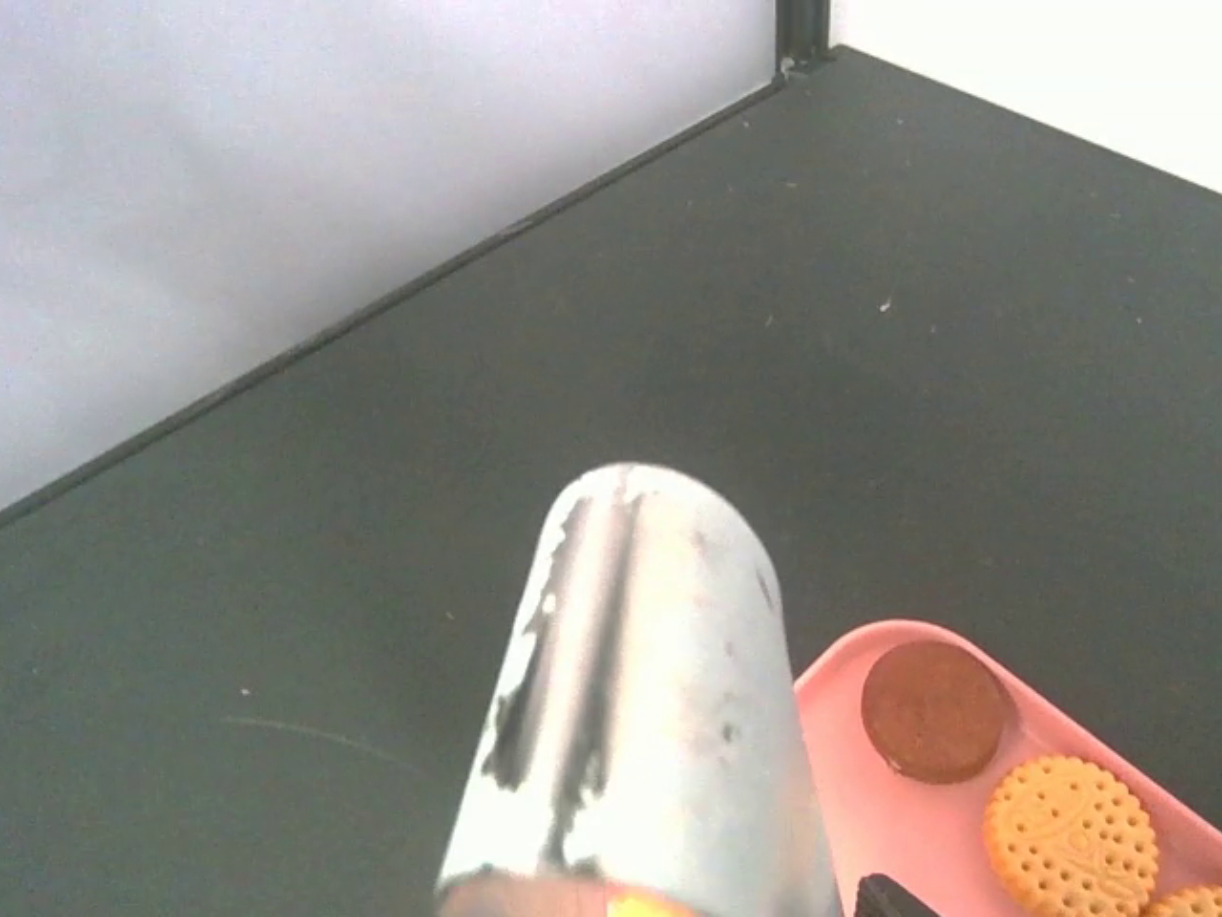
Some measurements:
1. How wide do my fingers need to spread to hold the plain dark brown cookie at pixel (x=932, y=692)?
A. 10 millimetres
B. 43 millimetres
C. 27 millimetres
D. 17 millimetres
B
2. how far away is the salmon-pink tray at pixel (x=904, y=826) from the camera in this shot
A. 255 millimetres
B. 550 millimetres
A
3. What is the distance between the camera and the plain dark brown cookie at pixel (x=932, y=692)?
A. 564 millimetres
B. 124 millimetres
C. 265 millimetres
C
